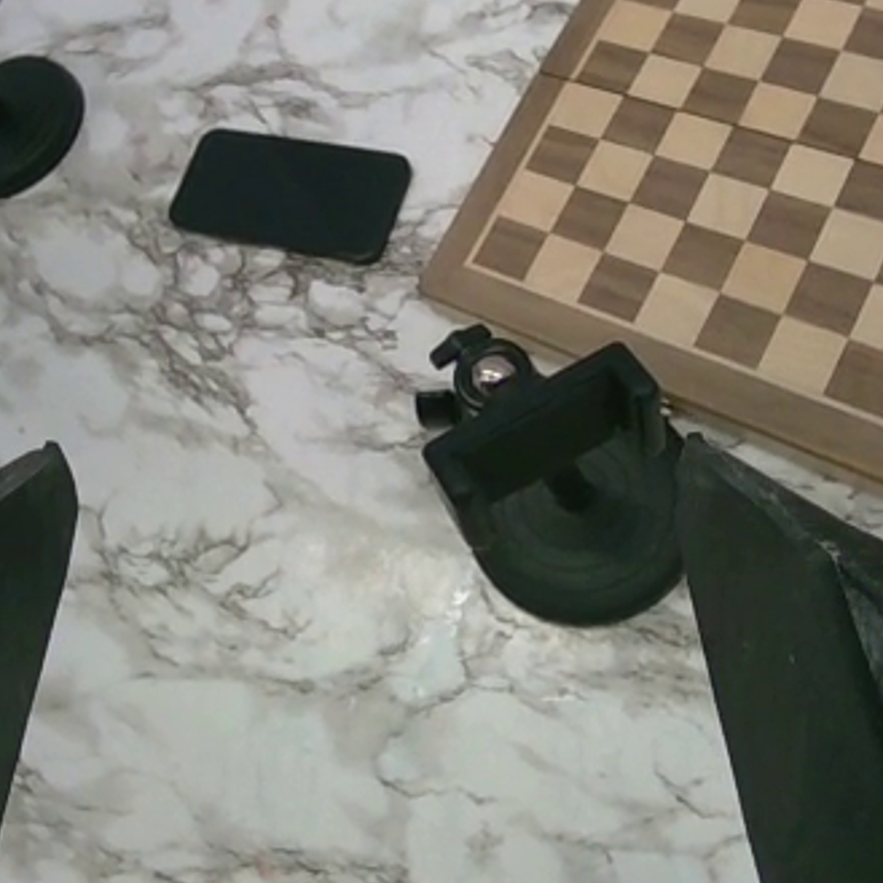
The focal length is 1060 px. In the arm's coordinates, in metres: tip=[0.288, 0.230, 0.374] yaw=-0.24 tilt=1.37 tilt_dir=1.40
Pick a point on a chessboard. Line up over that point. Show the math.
Chessboard: pixel (817, 159)
Going straight down, the gripper lands at: (660, 749)
Gap right in the image ≈ 0.109 m
Gap up in the image ≈ 0.259 m
Image right, in the arm's axes = (cos(yaw), sin(yaw)) = (cos(-0.24), sin(-0.24)) = (0.971, -0.238)
Image up, in the arm's axes = (-sin(yaw), cos(yaw)) = (0.238, 0.971)
Move = gap right × image right + gap up × image up = 0.109 × (0.971, -0.238) + 0.259 × (0.238, 0.971) = (0.167, 0.226) m
Goal = tip + move = (0.288, 0.230) + (0.167, 0.226) = (0.455, 0.456) m
Distance to move = √(0.167² + 0.226²) = 0.281 m
Lined up to begin with (within 0.02 m)? 0.281 ≥ 0.02, so no
